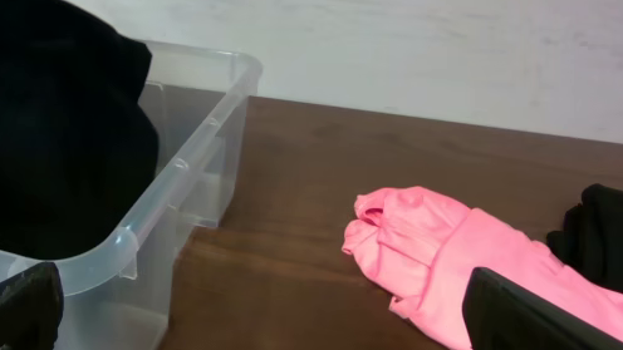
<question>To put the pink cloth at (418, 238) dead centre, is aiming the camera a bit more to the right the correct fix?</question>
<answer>Yes</answer>
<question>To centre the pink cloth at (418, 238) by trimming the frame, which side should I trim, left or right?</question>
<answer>Left</answer>
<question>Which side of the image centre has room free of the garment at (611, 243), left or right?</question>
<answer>Left</answer>
